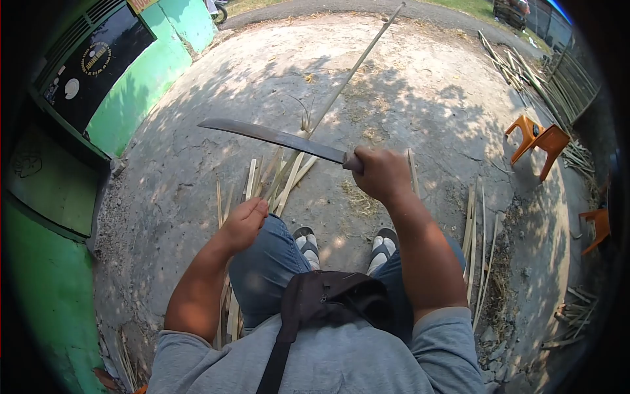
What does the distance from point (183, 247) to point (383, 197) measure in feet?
3.037

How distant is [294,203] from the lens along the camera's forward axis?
865mm

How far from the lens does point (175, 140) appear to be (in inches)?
42.94

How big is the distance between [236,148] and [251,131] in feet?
2.561

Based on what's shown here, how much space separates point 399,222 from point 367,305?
6.40 inches

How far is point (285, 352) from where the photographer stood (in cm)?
20.6

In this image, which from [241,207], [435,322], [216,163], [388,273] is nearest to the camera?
[435,322]

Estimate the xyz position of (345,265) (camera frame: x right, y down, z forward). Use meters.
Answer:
(0.115, 0.253, 0.759)

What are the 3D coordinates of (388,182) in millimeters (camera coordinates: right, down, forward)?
(119, -31, 317)

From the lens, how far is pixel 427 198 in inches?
31.61

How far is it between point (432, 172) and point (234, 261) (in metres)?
0.893

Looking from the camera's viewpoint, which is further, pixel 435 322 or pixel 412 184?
pixel 412 184

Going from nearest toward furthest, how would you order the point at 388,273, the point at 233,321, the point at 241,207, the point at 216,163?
1. the point at 241,207
2. the point at 388,273
3. the point at 233,321
4. the point at 216,163

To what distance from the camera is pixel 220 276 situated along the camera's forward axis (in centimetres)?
30.2

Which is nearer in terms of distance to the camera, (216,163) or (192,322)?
(192,322)

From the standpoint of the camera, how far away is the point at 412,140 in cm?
90.1

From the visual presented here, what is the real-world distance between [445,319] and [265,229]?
39.2 centimetres

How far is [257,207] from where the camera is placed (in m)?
0.337

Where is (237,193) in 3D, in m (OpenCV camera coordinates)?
(-0.368, -0.034, 0.896)

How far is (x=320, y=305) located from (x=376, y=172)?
0.237 meters

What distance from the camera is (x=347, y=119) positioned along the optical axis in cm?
100.4

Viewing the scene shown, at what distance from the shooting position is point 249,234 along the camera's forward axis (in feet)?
1.007

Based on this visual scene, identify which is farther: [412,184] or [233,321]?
[412,184]
